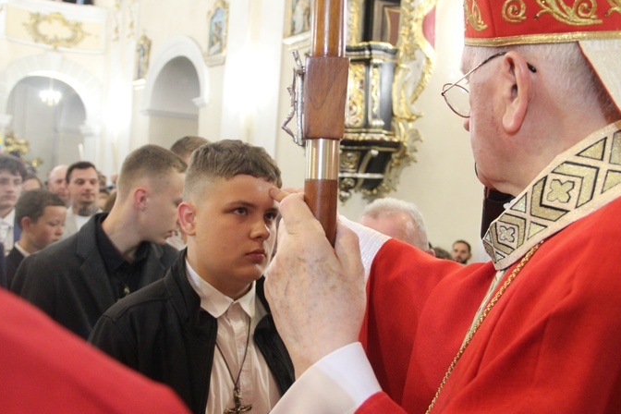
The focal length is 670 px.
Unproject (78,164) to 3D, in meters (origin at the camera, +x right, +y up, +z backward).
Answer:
(-2.00, 0.37, -5.81)

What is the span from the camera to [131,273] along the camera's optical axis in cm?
297

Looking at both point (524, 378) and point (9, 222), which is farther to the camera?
point (9, 222)

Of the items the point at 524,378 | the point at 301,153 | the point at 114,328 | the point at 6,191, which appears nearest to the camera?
the point at 524,378

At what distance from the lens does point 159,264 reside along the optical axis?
9.94ft

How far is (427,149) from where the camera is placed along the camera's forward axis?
6.21 meters

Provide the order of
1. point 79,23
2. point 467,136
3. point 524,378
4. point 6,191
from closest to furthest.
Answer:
point 524,378 → point 6,191 → point 467,136 → point 79,23

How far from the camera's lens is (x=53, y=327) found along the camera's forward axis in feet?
1.58

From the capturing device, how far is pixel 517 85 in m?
1.24

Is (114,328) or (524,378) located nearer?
(524,378)

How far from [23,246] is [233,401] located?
8.67 feet

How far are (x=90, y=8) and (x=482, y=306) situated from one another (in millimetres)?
15488

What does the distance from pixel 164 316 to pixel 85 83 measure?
1434cm

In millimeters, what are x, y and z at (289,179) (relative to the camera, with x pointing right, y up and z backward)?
(-255, 336, -8270)

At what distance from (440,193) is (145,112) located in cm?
795

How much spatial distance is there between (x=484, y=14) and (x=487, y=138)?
0.25 meters

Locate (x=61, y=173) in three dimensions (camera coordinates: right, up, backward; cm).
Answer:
(-267, 36, -725)

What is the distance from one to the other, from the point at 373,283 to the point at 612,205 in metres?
0.71

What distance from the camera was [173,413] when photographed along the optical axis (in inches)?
18.8

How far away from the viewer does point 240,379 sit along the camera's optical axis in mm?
1881

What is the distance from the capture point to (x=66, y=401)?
0.44 m

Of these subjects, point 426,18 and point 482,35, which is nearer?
point 482,35

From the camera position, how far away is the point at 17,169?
4997mm
